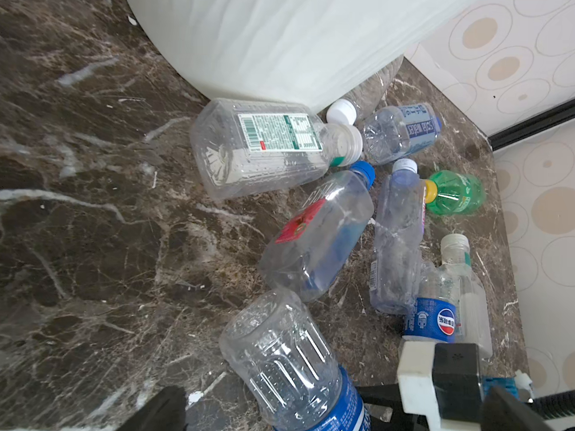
Q1. Towing the white cap at (x=342, y=110) and the Pocari Sweat bottle at (x=274, y=348) away from the lens together, is the white cap at (x=342, y=110) the trailing one?
A. yes B. no
A1. B.

Q2. Which of the white cap at (x=342, y=110) or the Pocari Sweat bottle at (x=274, y=348) could a straight wire from the camera reach only using the longer length?
A. the white cap B. the Pocari Sweat bottle
A2. A.

